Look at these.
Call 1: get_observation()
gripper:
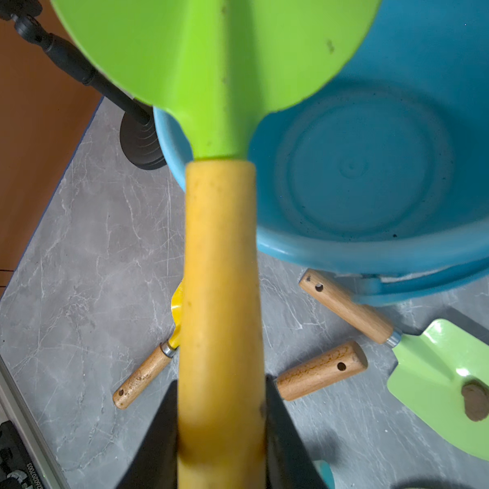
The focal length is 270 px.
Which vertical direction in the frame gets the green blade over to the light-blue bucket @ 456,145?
up
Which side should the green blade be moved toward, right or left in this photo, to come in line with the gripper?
left
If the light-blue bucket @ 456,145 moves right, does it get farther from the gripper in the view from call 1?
yes
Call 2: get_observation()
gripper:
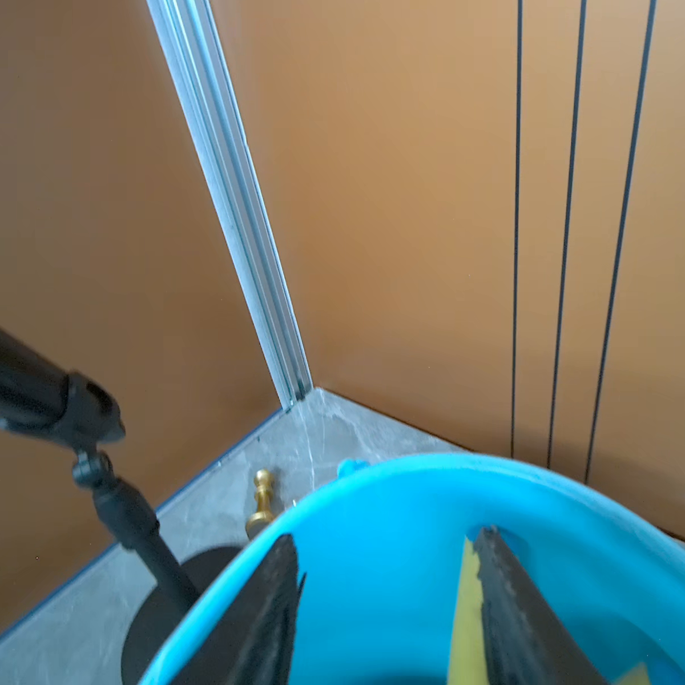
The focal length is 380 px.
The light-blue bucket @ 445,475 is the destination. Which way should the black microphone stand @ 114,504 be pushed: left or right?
right
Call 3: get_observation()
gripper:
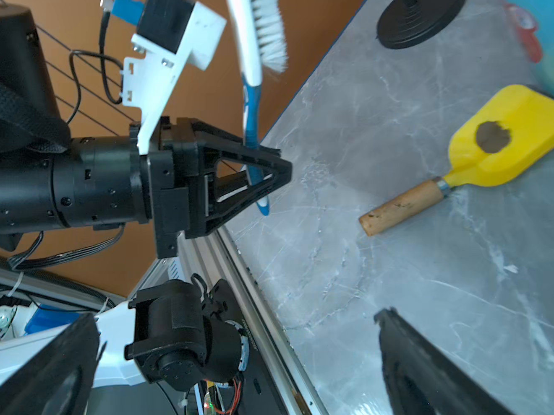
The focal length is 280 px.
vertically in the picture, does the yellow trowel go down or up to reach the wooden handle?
down
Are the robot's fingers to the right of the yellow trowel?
no
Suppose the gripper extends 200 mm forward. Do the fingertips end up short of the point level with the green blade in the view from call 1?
no
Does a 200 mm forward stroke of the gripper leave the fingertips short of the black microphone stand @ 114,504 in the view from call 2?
no
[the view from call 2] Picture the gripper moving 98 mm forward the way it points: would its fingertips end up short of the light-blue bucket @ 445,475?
no
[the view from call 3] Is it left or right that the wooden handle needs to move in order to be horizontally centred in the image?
left
